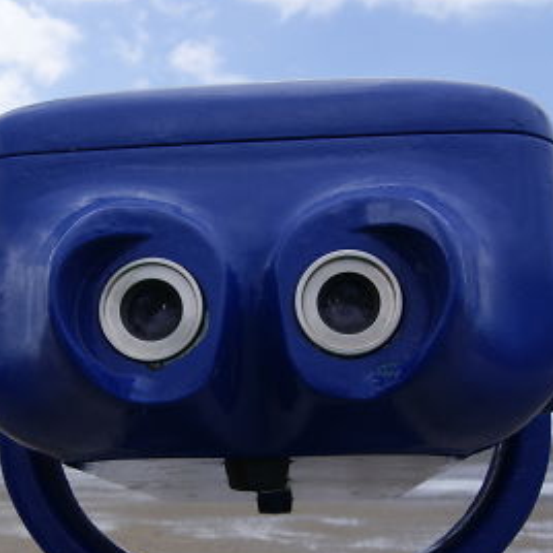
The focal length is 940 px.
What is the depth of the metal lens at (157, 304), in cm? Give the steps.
Edge pixels: (98, 310), (204, 310)
Real size ≈ 3.6 cm
Size in pixels = 204 - 98 = 106 px
Depth = focal length · real size / size in pixels = 940 · 3.6 / 106 = 31.9 cm
